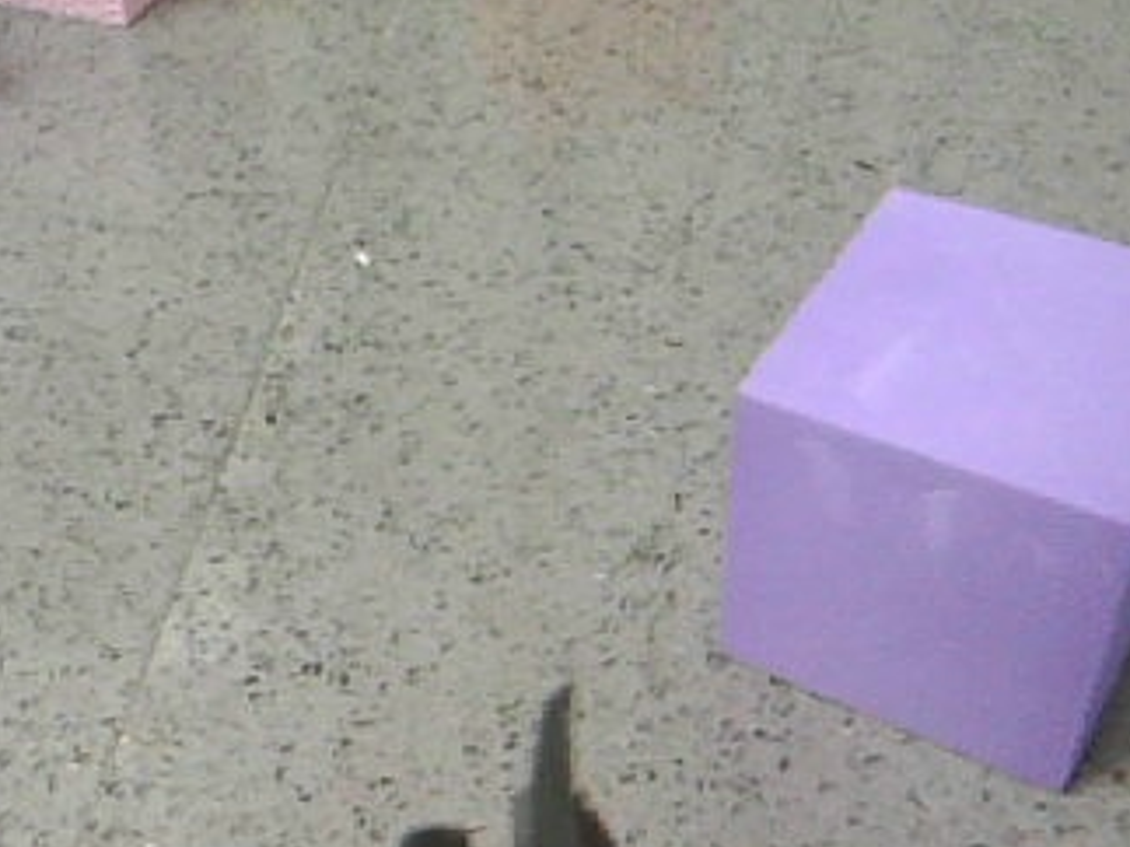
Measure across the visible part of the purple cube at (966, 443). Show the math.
True span ~ 8.2 cm
Endpoints: (870, 711), (1045, 228)
Span in pixels = sqrt((1045 - 870)**2 + (711 - 228)**2) = 514 px
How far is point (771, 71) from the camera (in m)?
0.428
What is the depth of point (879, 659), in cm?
27.1
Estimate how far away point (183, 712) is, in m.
0.291
